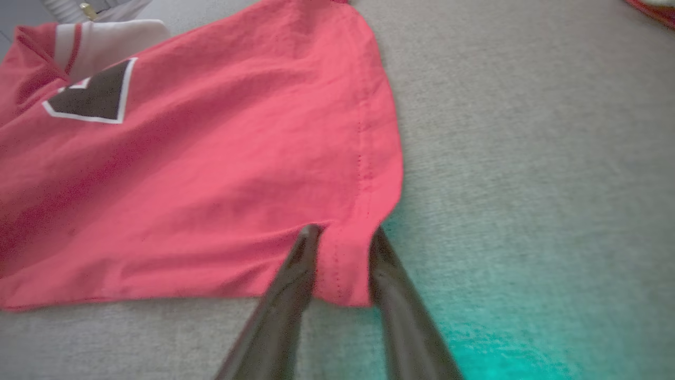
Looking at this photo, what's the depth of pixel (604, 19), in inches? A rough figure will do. Its depth is about 5 inches.
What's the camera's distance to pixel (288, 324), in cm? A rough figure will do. That's 6 centimetres.
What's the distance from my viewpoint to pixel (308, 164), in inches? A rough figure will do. Estimated at 4 inches.
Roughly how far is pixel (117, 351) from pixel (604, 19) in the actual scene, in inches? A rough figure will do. The distance is about 12 inches.
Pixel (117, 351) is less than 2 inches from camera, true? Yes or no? no
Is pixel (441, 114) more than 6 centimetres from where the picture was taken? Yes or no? yes
